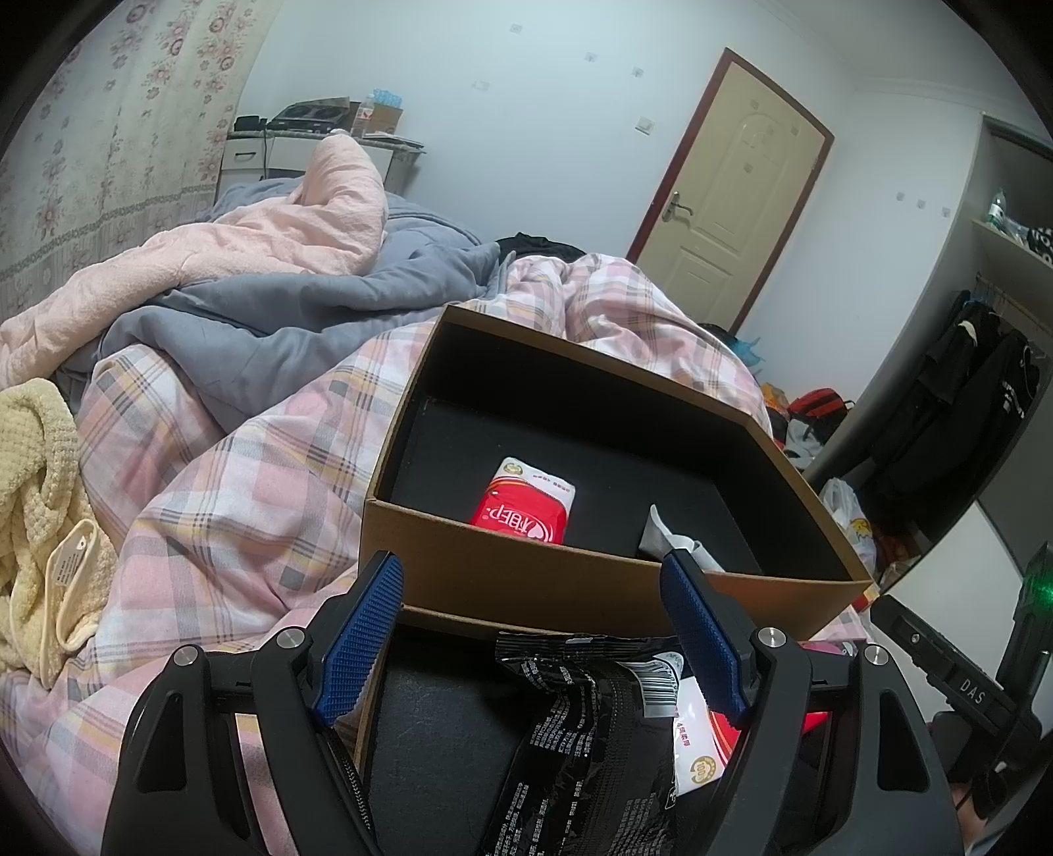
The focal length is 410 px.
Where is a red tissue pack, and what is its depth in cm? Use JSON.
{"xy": [527, 511], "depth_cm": 22.3}
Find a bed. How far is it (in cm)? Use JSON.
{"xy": [218, 501], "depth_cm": 19.1}
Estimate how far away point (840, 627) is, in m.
0.27
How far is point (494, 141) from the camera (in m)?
1.57
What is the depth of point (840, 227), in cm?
151.6
